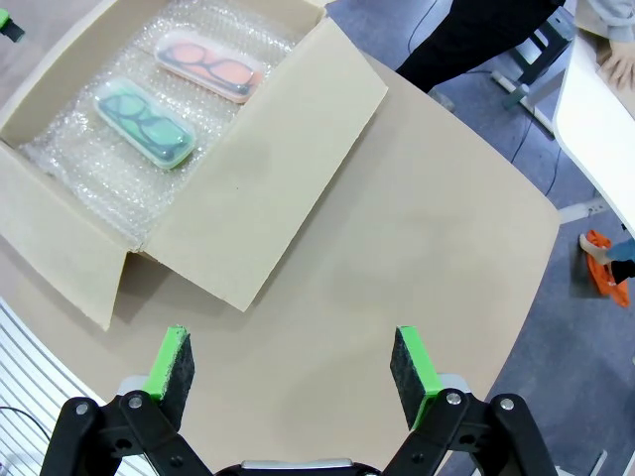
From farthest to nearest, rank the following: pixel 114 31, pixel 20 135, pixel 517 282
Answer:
pixel 517 282 > pixel 114 31 > pixel 20 135

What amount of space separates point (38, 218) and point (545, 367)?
6.098ft

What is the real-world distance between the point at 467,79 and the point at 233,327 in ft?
5.662

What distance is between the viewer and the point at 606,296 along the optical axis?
153.8 centimetres

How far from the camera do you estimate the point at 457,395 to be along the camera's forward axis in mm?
92

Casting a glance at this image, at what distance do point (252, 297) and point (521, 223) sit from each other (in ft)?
1.329

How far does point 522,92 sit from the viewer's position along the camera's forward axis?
4.822 ft

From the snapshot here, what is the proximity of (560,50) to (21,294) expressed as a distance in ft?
7.284

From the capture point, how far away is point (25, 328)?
1.534 feet

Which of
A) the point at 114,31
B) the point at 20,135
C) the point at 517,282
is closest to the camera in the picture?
the point at 20,135

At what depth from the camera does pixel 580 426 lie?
139.7 centimetres

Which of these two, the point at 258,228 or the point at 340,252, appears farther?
the point at 340,252

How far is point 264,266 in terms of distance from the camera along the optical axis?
379 millimetres

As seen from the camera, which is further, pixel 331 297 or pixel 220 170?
pixel 331 297

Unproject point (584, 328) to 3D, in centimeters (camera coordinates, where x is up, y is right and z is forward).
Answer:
(-43.5, 139.0, 147.5)

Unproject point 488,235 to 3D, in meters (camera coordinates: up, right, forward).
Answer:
(0.014, 0.243, 0.474)

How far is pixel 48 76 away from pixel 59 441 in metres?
0.444

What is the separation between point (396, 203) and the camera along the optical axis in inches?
17.94

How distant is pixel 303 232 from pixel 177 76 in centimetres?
27.3

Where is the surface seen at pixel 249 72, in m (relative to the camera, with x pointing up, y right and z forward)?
(0.220, -0.087, 0.418)

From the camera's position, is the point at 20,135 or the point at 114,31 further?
the point at 114,31

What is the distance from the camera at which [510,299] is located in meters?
0.466

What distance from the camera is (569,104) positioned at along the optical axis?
1.894 feet
